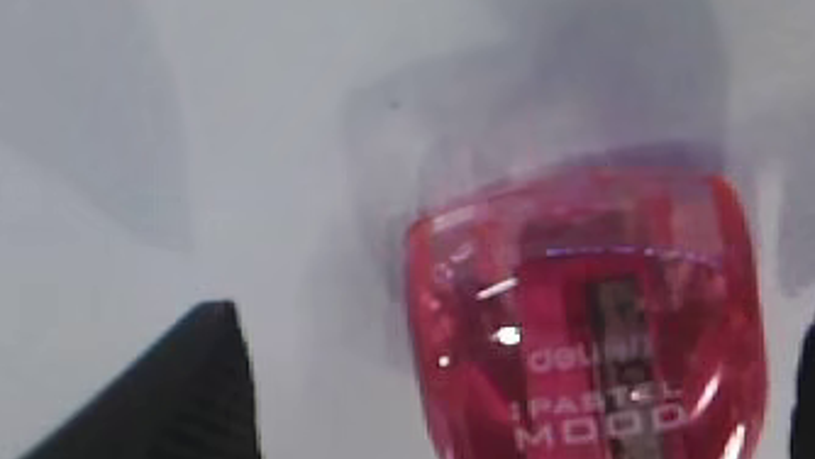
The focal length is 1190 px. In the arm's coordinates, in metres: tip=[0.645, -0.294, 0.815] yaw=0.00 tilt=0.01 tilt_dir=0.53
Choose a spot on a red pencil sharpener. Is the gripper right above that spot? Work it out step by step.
Red pencil sharpener: at (584, 360)
Spot straight below the gripper: (520, 323)
Gap right in the image ~ 0.006 m
Gap up in the image ~ -0.003 m
Image right, in the arm's axes = (cos(yaw), sin(yaw)) = (cos(0.00), sin(0.00)) = (1.000, 0.000)
Image up, in the arm's axes = (-sin(yaw), cos(yaw)) = (0.000, 1.000)
Move = gap right * image right + gap up * image up = 0.006 * (1.000, 0.000) + (-0.003) * (0.000, 1.000) = (0.006, -0.003) m
New position = tip + move = (0.645, -0.294) + (0.006, -0.003) = (0.651, -0.297) m
Length of the move = sqrt(0.006**2 + (-0.003)**2) = 0.007 m
Lined up (within 0.02 m)? 0.007 < 0.02, so yes
